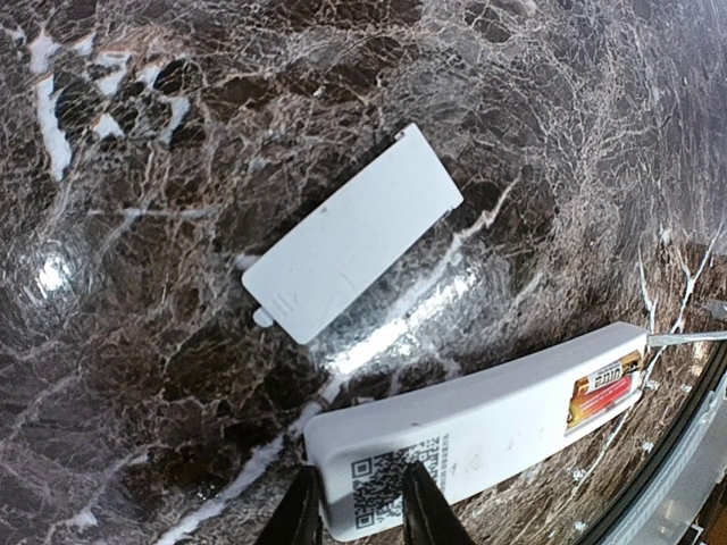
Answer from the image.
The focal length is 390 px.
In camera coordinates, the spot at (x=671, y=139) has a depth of 0.17 meters.
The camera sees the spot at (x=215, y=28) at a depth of 0.08 meters.
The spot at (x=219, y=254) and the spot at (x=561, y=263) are 0.12 meters apart.
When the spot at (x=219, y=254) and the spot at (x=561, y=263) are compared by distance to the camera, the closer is the spot at (x=219, y=254).
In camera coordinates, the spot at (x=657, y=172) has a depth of 0.16 meters.
